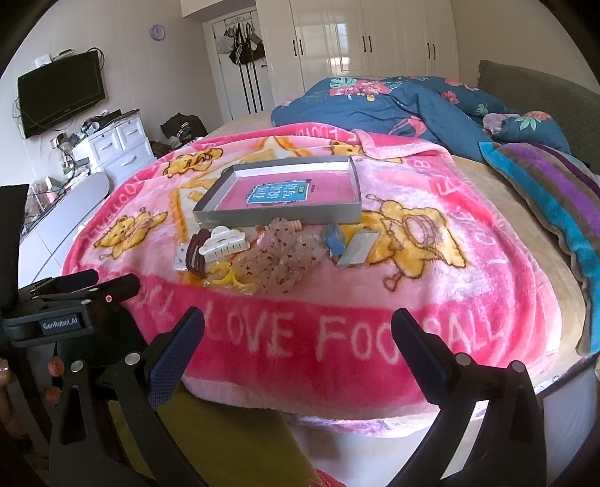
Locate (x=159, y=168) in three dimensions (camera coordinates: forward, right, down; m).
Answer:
(0.680, -0.496, -0.278)

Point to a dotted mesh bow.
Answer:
(279, 259)

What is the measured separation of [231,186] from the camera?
1.771 ft

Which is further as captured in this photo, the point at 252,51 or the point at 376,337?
the point at 252,51

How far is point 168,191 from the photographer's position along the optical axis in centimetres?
57.6

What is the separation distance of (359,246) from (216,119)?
3.546m

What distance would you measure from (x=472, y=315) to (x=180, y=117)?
271.5cm

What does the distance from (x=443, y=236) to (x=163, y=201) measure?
63.8 cm

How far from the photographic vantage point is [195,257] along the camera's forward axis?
1.054 feet

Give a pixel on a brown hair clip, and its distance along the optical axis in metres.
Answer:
(195, 255), 0.323 metres

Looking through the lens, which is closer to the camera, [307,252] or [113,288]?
[113,288]

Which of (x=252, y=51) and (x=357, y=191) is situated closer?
(x=357, y=191)

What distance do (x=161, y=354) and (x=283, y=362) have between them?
181 millimetres

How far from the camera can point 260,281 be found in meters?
0.282

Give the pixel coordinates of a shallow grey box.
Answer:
(281, 213)

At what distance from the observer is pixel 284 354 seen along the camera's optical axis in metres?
0.228

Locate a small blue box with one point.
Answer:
[335,242]

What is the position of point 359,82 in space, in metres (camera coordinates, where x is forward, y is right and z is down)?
(0.655, 0.220, -0.587)

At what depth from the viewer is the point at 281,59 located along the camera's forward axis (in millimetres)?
2047

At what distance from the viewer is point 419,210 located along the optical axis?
1.217ft

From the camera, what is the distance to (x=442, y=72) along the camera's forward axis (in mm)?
1752
